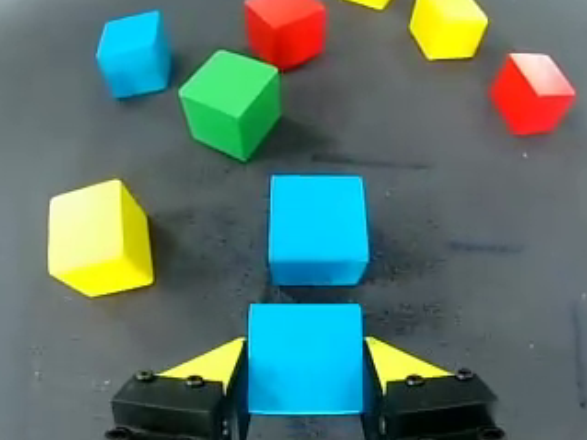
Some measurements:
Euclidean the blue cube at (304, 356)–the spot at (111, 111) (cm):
15.3
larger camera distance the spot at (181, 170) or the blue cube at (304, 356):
spot at (181, 170)
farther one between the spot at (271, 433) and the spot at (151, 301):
spot at (151, 301)
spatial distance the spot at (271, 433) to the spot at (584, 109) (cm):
24.0
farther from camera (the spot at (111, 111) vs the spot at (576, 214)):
spot at (111, 111)
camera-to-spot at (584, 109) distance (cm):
18.2
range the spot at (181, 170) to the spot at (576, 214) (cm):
18.7
